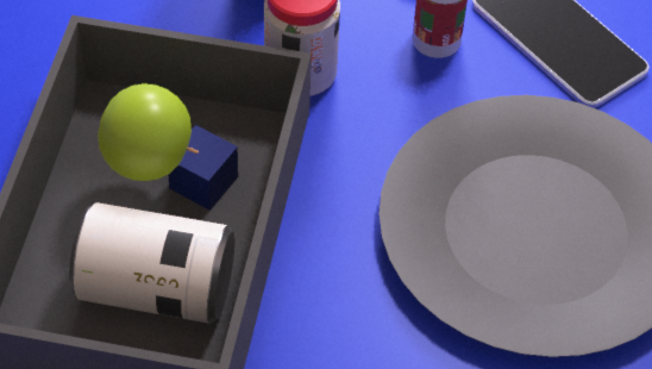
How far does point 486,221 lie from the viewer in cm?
120.5

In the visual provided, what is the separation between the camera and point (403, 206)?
120.0cm

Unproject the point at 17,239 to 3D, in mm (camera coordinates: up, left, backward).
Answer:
(-43, 238, -1161)

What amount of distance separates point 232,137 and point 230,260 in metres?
0.147

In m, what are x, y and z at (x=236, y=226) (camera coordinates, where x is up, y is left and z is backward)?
(-0.034, 0.071, -1.197)

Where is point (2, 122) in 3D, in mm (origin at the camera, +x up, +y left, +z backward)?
(52, 270, -1258)

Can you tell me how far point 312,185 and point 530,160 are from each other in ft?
0.594

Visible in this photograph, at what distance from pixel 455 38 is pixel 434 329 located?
0.281 metres

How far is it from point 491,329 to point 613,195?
17.2 cm

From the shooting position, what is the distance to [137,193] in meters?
1.214

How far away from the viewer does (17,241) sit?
1161mm

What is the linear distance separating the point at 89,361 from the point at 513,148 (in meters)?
0.403

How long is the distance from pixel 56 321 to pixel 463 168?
0.350 m

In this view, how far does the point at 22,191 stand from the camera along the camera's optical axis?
1151mm

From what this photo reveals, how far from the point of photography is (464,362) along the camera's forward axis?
3.716 ft

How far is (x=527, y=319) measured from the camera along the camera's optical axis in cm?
114.5

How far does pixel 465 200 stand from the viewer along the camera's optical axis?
1.217 meters

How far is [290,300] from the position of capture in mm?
1161
